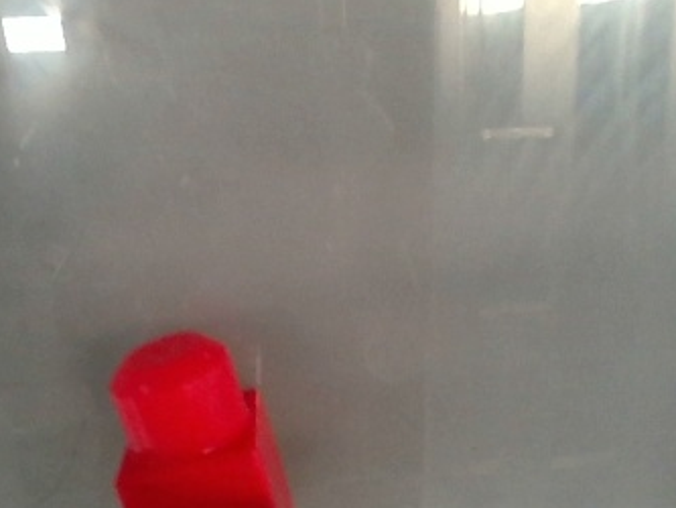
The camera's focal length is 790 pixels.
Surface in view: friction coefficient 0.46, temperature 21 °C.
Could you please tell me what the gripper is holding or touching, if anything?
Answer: Nothing that can clearly be seen.
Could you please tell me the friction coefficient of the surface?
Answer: The surface's friction coefficient is 0.46.
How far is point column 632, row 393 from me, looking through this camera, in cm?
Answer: 19.6 cm
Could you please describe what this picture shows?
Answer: A red, block-like object with a rounded, faceted top sits at the lower left against a smooth grey surface that has some bright reflections along the top.
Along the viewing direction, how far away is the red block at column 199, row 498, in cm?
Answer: 15.2 cm
